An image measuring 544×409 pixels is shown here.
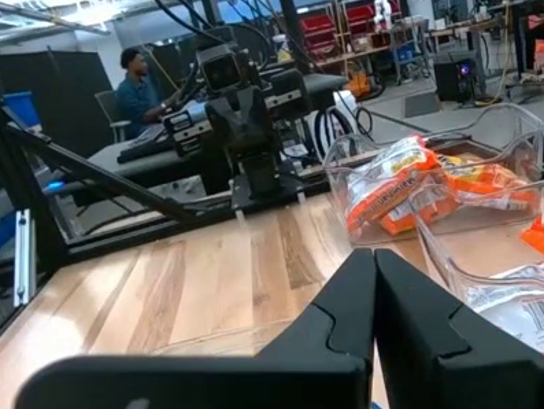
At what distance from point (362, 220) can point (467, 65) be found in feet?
17.10

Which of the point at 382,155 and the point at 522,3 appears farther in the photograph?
the point at 522,3

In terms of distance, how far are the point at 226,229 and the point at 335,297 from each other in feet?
2.27

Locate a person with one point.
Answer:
[136,80]

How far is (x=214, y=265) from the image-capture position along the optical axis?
64.5 cm

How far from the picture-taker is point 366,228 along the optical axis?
0.56 meters

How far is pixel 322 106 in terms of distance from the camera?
1.21 metres

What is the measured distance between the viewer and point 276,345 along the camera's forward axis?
0.06 m

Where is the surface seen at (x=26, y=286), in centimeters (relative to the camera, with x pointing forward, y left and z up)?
(76.7, 38.7, -13.0)

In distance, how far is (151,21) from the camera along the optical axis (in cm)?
535.2

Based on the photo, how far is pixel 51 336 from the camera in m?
0.60

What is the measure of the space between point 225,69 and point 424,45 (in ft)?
18.51

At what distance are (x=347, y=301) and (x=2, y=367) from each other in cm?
62.2

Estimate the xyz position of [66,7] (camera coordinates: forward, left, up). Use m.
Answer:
(5.133, 2.233, 2.166)

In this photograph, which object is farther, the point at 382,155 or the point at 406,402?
the point at 382,155

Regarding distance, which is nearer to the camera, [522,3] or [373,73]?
[522,3]

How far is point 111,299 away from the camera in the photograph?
0.65 m

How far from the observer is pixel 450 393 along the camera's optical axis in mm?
54
